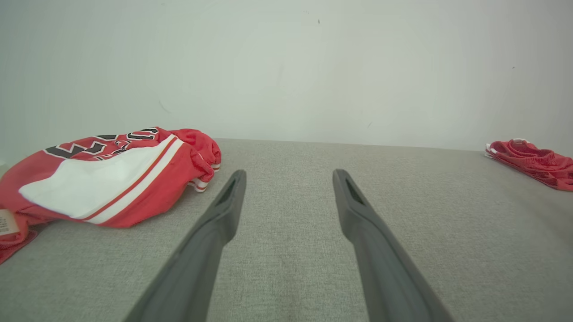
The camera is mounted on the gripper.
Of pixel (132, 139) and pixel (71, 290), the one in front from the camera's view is pixel (71, 290).
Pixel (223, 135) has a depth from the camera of 59.8 cm.
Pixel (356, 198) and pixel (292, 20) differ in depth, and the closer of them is pixel (356, 198).
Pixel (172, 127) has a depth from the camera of 58.3 cm.
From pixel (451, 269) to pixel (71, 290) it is 33.4 cm.
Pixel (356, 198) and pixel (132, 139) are 37.0 cm apart.
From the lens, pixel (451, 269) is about 19.7 cm away.
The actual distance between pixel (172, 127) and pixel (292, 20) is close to 41.0 cm.
